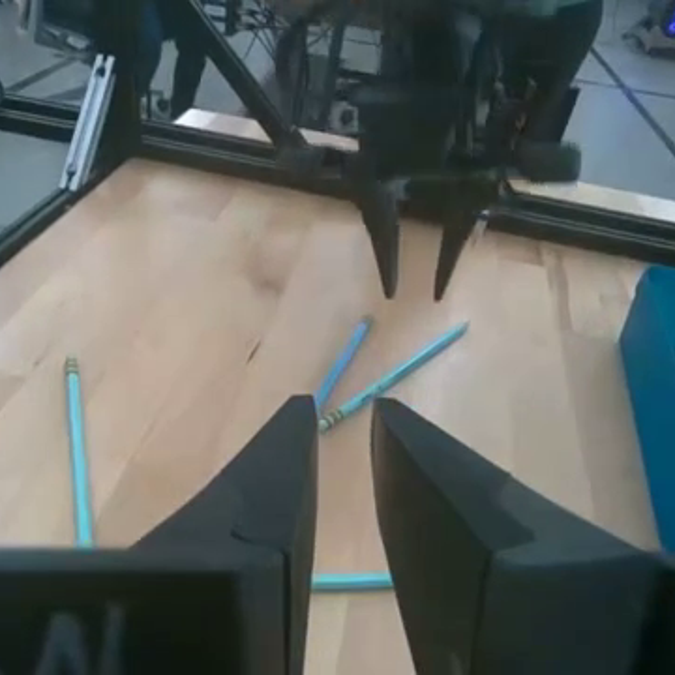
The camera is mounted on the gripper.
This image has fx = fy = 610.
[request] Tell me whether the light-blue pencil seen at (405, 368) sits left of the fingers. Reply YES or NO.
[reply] NO
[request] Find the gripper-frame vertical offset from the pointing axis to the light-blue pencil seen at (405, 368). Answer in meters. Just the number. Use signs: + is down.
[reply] 0.130
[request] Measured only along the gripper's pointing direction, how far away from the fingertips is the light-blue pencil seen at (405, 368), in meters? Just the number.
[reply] 0.322
